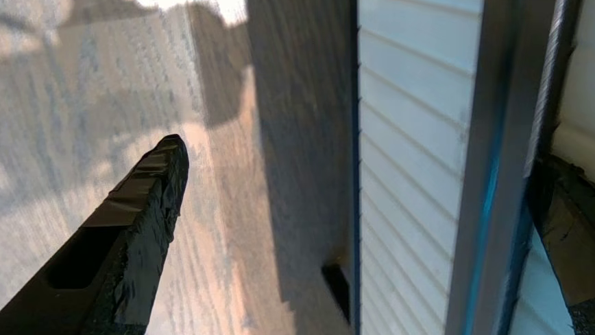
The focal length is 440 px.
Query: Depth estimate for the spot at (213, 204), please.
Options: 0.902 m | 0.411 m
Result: 0.411 m
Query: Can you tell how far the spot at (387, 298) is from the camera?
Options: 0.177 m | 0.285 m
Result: 0.285 m
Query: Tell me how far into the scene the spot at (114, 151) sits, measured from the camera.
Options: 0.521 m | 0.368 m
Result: 0.368 m
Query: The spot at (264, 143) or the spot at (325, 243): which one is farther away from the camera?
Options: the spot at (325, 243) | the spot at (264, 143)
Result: the spot at (325, 243)
